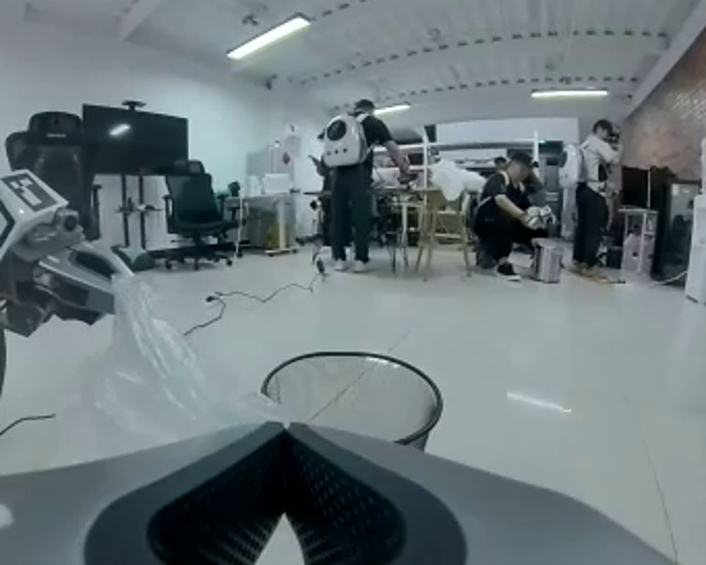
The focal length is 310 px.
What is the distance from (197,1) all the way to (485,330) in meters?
3.98

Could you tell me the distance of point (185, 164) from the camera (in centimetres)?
298.8

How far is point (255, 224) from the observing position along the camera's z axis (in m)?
4.49

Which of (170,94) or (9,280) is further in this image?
(170,94)

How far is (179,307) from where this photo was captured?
1601 millimetres

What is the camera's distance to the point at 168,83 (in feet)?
10.35

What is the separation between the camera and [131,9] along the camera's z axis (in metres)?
2.17

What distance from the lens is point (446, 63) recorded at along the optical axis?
4.04 meters

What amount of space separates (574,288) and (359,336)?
2.02 m

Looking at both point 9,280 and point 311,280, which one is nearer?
point 9,280

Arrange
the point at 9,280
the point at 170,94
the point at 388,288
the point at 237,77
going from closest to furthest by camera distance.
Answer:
the point at 9,280 < the point at 388,288 < the point at 170,94 < the point at 237,77

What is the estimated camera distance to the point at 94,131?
2297 mm

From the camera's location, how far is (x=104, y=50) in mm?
2348

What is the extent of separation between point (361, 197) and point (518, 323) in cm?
165.7

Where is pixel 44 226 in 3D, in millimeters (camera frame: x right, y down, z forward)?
(-309, -58, 222)

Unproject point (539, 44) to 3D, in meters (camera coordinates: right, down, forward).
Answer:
(2.612, -3.096, 3.386)

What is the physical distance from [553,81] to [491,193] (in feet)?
11.90

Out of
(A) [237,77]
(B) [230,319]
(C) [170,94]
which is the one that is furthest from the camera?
(A) [237,77]

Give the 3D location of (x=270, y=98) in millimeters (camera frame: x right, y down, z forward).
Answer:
(-1294, -3114, 4665)

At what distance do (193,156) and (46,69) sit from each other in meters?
2.08

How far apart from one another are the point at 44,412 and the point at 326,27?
4.37 m

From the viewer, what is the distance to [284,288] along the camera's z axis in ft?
6.91
